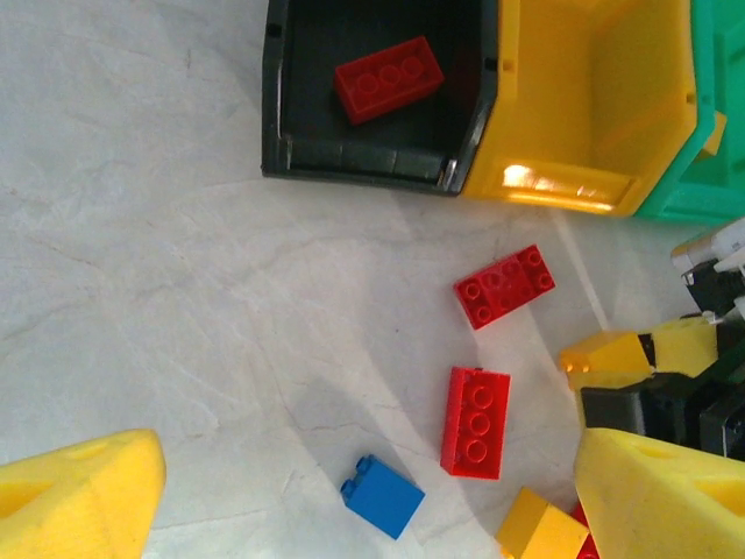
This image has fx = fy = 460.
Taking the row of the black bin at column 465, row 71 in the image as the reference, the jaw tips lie below it.
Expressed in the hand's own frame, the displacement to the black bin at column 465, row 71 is 5.7 cm to the right, 6.6 cm up and 22.0 cm forward.
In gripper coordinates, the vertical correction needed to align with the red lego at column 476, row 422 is 12.9 cm down.
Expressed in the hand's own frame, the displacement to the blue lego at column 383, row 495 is 1.0 cm to the right, 16.0 cm down and 11.8 cm forward.
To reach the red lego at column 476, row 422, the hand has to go right.
